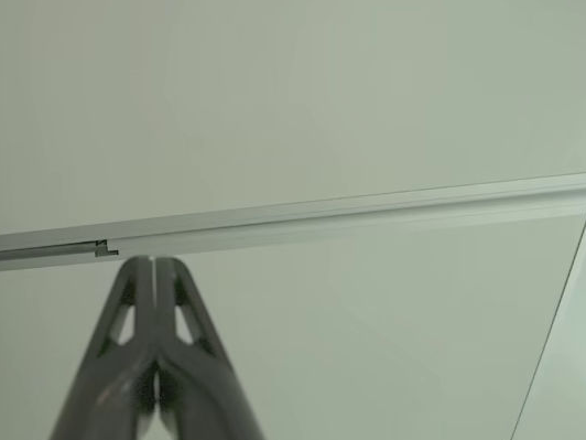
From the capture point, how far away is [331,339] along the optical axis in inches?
31.01

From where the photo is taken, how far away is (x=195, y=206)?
2.078 feet

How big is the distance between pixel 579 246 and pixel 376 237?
0.887ft

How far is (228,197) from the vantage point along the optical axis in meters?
0.64

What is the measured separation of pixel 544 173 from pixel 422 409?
39.9cm

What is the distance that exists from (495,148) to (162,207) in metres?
0.39

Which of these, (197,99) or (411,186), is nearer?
(197,99)

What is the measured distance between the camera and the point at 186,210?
0.63 m

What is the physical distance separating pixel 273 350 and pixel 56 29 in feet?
1.66

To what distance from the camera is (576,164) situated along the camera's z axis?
2.382ft

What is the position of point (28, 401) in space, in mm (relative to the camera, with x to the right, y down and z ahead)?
(-379, 267, 730)

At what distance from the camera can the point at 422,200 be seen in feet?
2.29

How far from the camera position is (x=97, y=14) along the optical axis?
505mm

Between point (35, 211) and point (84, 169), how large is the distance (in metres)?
0.08

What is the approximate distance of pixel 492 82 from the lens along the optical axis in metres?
0.64

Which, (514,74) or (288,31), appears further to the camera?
(514,74)

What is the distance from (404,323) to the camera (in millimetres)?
799

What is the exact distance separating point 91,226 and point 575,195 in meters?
0.59

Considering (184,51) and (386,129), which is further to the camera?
(386,129)

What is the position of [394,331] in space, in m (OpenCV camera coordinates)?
(0.131, 0.151, 0.802)

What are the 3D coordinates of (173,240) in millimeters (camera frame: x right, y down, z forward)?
(-146, 26, 651)
